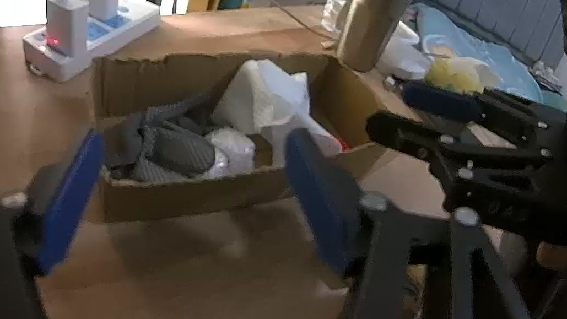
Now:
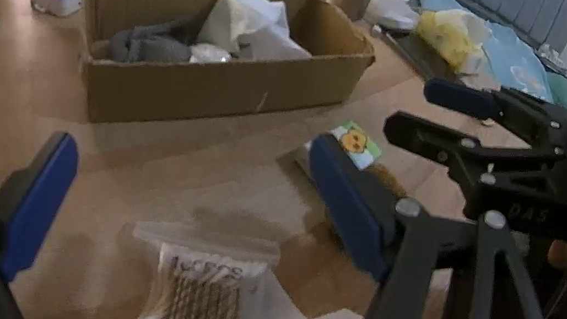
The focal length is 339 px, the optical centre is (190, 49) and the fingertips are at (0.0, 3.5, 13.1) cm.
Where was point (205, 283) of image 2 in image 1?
out of view
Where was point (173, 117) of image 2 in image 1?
[194, 214]
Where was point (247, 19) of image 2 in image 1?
[274, 107]
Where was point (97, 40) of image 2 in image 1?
[104, 117]
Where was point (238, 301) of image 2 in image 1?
out of view
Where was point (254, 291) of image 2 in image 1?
out of view
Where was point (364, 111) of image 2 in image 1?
[382, 182]
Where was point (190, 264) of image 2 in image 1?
out of view
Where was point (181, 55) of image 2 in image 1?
[204, 154]
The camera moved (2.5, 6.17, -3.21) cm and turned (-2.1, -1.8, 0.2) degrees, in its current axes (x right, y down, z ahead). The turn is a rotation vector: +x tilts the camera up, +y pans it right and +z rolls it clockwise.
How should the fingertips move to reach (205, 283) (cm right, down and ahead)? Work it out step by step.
In image 1: out of view, so can't triangulate
Depth by eye ≈ 14.0 cm
Right of the camera ≈ 0.8 cm
Down from the camera ≈ 11.8 cm
Offset = (right, down, depth) - fingertips = (0.8, 11.8, 14.0) - (0.0, 3.5, 13.1) = (0.8, 8.3, 0.9) cm
Between the fingers? no
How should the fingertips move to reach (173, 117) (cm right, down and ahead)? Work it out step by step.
In image 1: (194, 214)
Lens distortion: too large to triangulate
Depth by eye ≈ 27.3 cm
Right of the camera = (x - centre x) × depth / focal length = (173 - 190) × 27.3 / 339 = -1.4 cm
Down from the camera = (y - centre y) × depth / focal length = (117 - 49) × 27.3 / 339 = 5.5 cm
Offset = (right, down, depth) - fingertips = (-1.4, 5.5, 27.3) - (0.0, 3.5, 13.1) = (-1.4, 2.0, 14.2) cm
Between the fingers? no
